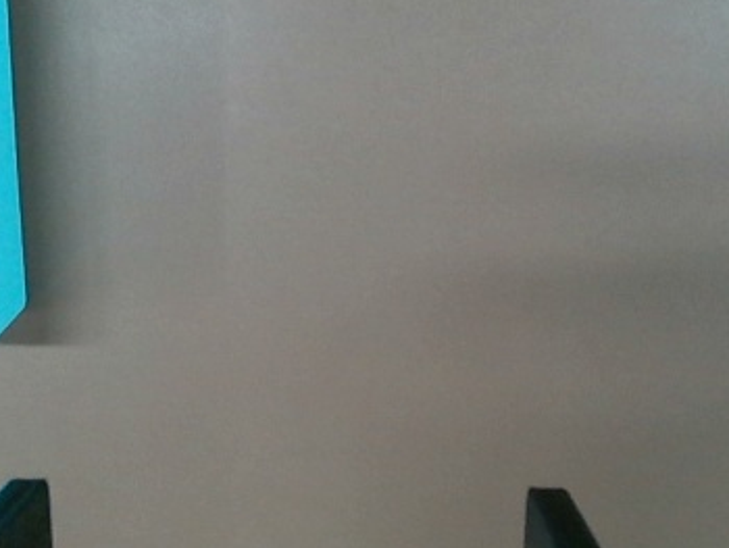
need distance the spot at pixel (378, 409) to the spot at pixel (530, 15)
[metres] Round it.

around 0.32 metres

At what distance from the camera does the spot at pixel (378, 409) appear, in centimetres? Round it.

around 65 centimetres

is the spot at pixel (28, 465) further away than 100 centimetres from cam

nope

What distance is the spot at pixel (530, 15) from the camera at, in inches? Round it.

around 23 inches

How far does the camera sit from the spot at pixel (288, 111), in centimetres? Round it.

around 59 centimetres

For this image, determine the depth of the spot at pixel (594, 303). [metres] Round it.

around 0.63 metres

